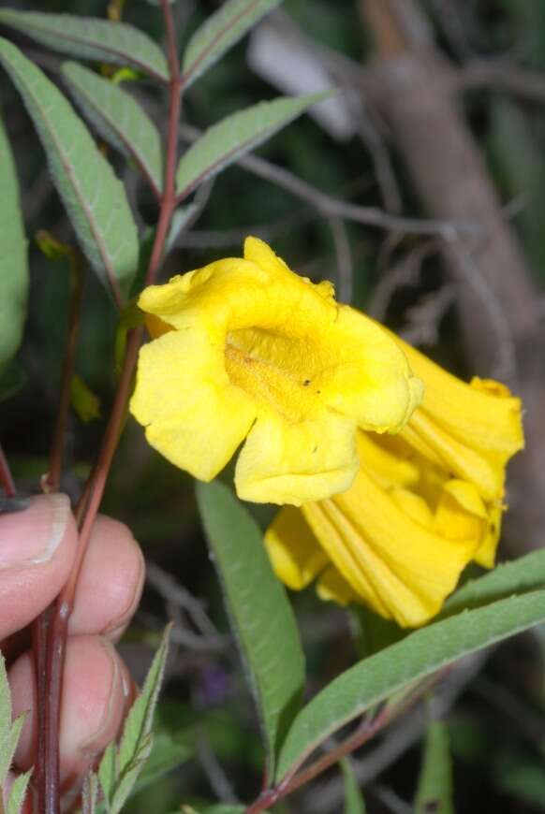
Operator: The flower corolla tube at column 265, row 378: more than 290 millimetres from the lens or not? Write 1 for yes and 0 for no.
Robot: 0
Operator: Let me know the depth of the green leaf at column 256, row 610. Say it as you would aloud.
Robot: two hundred twenty-six millimetres
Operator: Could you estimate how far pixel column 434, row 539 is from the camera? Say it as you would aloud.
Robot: two hundred twenty-three millimetres
